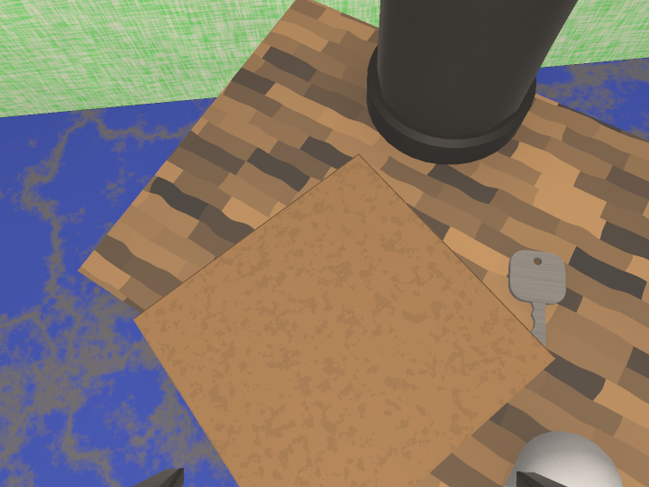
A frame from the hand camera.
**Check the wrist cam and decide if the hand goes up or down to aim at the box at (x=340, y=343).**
up

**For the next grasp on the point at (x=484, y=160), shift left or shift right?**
right

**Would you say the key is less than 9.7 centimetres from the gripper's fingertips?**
no

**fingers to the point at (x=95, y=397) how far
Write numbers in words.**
fourteen centimetres

